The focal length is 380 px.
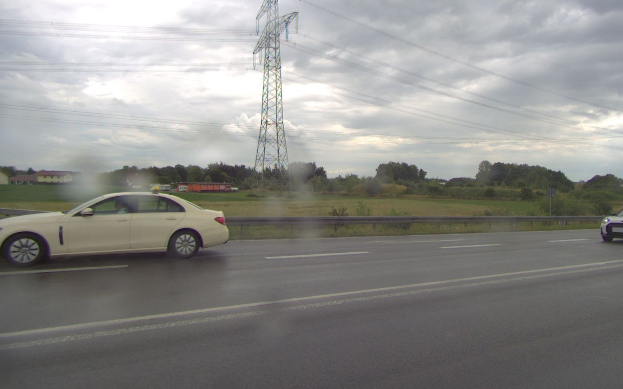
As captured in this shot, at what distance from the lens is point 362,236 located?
1345 cm

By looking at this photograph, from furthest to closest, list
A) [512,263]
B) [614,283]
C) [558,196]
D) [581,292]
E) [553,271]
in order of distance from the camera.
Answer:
1. [558,196]
2. [512,263]
3. [553,271]
4. [614,283]
5. [581,292]

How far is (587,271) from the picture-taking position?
7.89m

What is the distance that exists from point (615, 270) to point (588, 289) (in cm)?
262

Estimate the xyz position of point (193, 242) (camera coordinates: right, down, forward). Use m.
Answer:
(-2.72, 1.06, 8.87)

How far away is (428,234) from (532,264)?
21.1 ft

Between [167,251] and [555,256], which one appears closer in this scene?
[167,251]

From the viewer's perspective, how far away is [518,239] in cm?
1380

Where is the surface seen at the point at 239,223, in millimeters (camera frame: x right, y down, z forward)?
(-1759, 684, 9336)

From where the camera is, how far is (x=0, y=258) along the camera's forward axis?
25.5 feet

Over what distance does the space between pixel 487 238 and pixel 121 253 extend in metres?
12.0

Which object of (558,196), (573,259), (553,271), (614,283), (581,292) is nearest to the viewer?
(581,292)

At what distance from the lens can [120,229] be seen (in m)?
8.08

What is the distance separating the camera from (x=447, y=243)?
39.9 ft

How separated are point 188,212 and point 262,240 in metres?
1.93

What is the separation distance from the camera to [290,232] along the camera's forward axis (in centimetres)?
1399

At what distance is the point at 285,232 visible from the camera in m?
13.8

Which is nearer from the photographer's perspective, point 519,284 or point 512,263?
point 519,284

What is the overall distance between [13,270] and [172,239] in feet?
9.24

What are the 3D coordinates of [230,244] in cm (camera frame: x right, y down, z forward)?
(-195, 115, 920)

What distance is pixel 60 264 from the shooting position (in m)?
7.31

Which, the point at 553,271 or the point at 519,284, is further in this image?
the point at 553,271

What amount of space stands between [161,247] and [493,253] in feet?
27.5
